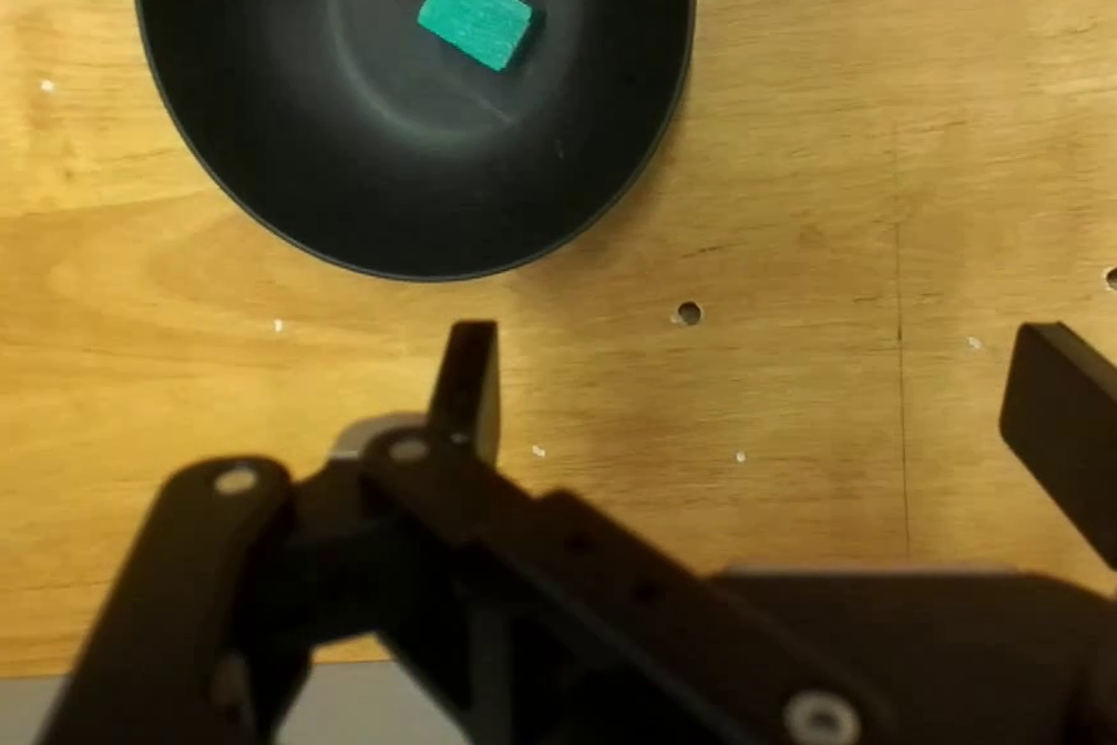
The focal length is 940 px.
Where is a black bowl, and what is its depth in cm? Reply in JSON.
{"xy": [421, 163], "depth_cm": 34.7}
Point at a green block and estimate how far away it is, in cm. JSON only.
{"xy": [473, 12], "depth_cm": 30.5}
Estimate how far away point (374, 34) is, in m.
0.34
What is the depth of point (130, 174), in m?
0.37
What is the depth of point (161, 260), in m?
0.38
